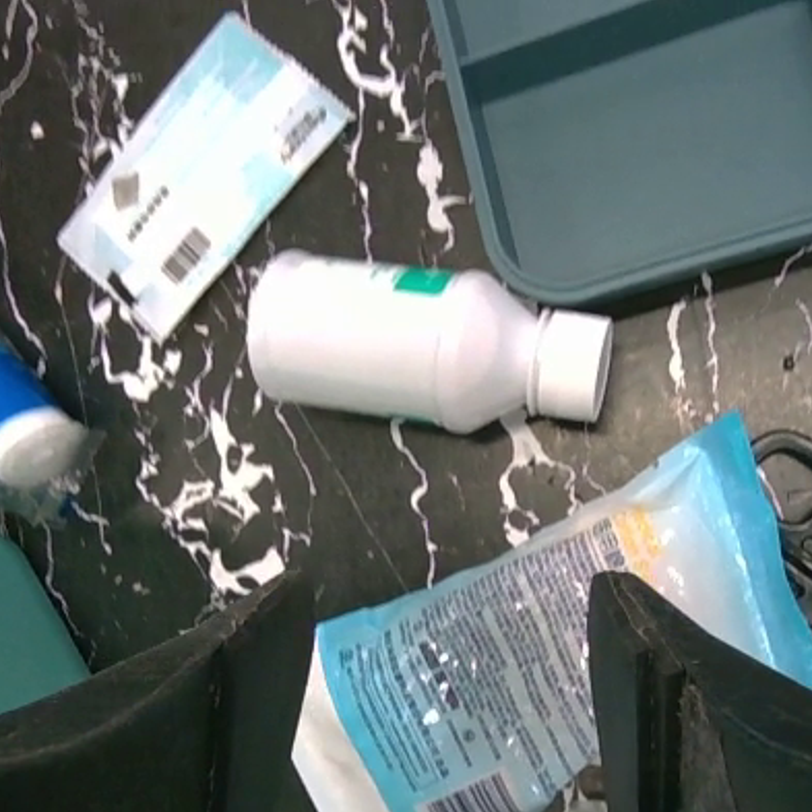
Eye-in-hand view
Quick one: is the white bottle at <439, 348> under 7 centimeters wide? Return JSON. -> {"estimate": true}
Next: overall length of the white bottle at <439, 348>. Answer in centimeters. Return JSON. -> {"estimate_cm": 10.0}
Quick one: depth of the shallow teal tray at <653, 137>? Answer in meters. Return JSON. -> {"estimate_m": 0.246}
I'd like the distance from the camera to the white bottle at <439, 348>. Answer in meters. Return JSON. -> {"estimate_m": 0.216}
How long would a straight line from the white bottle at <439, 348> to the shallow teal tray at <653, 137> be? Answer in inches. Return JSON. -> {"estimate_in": 3.9}
